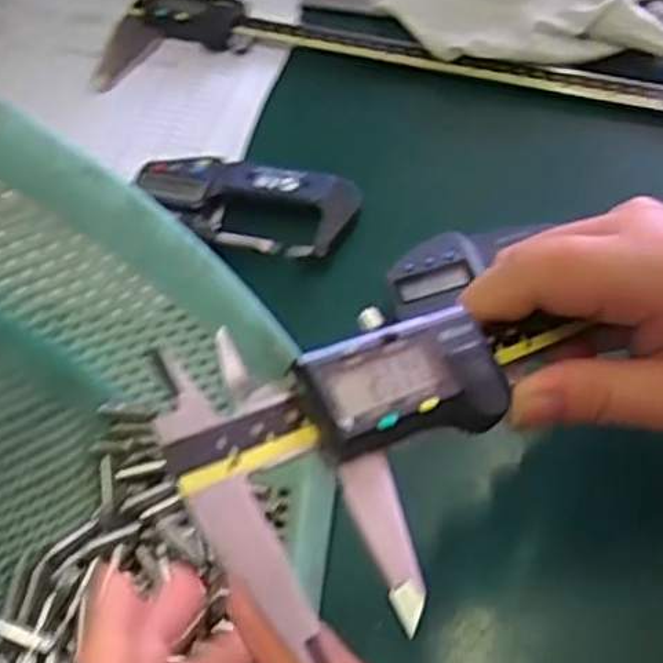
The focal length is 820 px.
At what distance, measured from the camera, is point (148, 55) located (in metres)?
0.484

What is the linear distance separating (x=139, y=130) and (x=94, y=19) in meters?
0.085

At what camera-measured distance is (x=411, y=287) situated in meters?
0.356

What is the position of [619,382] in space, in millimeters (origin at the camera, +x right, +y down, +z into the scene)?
(84, 15, 233)

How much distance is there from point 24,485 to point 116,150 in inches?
9.77

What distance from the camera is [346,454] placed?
0.672ft

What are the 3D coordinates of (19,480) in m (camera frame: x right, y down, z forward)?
(-0.104, 0.050, 0.287)

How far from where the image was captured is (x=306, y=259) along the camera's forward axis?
390 millimetres

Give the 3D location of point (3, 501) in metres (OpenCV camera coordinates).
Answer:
(-0.108, 0.056, 0.283)

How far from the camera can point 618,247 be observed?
22.8 cm

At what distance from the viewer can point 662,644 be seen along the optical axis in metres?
0.353

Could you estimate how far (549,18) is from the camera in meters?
0.422

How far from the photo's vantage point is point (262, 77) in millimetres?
466

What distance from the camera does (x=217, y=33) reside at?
0.479m

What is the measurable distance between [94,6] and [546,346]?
396 millimetres

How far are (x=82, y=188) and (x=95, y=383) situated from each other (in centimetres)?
10.0

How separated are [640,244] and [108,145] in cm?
34.1
